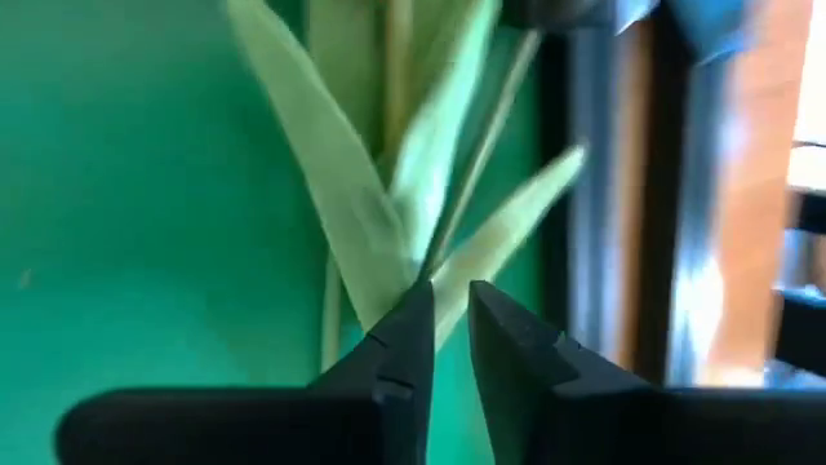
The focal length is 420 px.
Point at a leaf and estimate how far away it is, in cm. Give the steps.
Pixel: (478, 260)
Edges: (481, 226), (513, 251)
Size in pixels = √((513 − 481)² + (251 − 226)²) = 41 px
Real size ≈ 1.2 cm
Depth = focal length × real size / size in pixels = 420 × 1.2 / 41 = 12.3 cm
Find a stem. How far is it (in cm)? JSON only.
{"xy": [532, 39], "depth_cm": 12.4}
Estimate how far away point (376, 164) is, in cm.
11.0
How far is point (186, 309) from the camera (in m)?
0.102
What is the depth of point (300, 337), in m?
0.116
